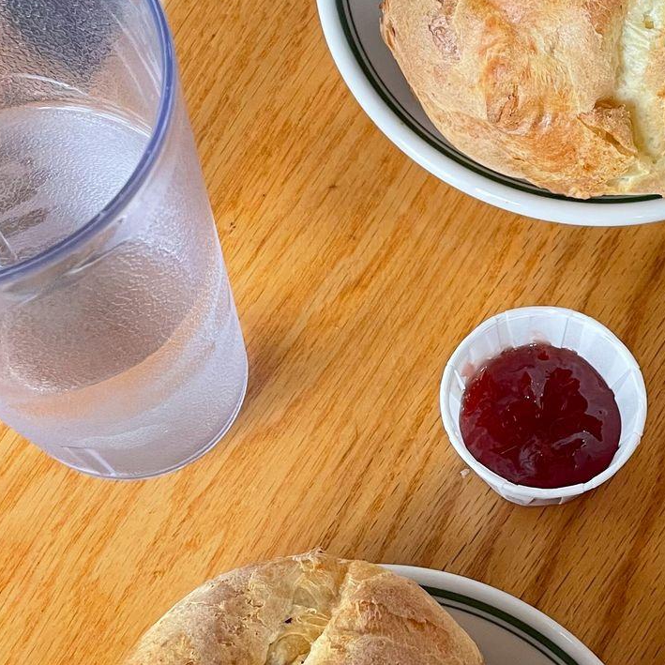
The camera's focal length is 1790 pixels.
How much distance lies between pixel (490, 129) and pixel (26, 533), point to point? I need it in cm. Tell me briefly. Straight line: 15.5 cm.
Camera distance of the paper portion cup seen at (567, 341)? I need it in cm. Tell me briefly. The paper portion cup seen at (567, 341) sits about 46.1 cm away.
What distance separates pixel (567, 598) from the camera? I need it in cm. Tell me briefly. 45.8 cm or so.
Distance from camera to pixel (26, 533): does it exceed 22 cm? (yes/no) Yes.
